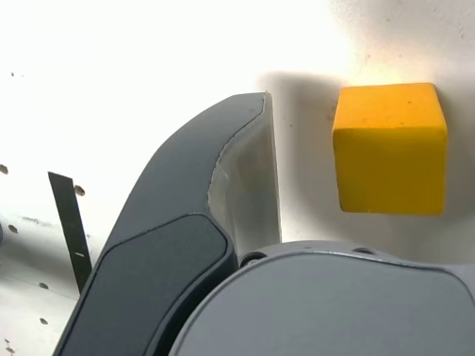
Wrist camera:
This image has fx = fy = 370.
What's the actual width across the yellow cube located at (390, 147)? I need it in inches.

1.5 in

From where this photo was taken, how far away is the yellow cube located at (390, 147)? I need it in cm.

13.2 cm

